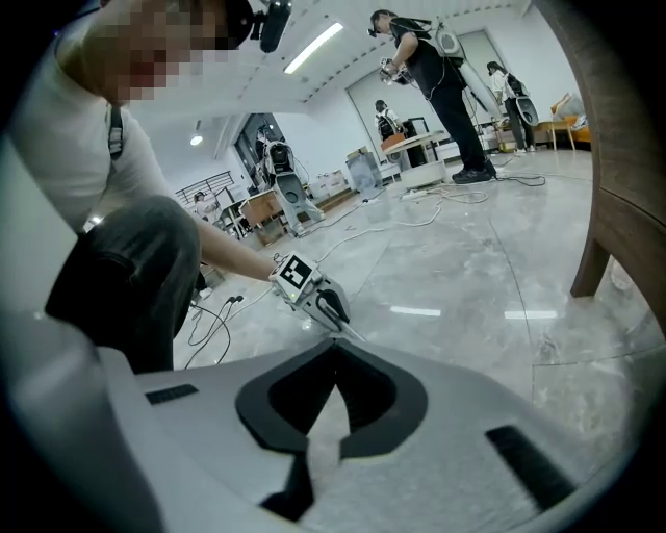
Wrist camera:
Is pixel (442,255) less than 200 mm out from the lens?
No.

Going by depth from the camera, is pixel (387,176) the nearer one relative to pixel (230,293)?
No.

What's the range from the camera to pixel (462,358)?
198 mm.

